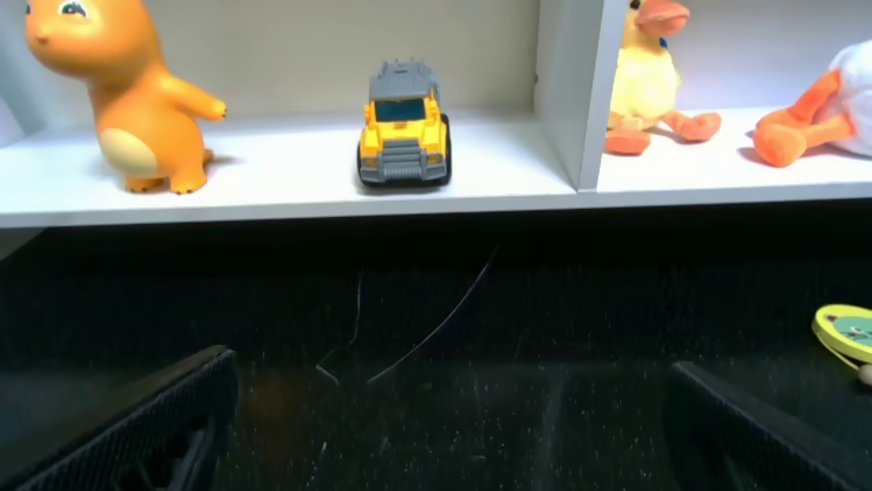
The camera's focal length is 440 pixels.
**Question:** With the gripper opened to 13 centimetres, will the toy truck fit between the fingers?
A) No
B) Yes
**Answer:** B

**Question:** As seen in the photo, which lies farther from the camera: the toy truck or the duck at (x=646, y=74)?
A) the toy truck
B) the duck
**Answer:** B

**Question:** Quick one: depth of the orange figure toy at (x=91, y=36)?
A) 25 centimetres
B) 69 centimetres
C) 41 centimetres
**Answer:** A

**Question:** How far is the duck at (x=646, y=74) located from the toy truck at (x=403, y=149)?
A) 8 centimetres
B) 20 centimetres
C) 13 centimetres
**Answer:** B

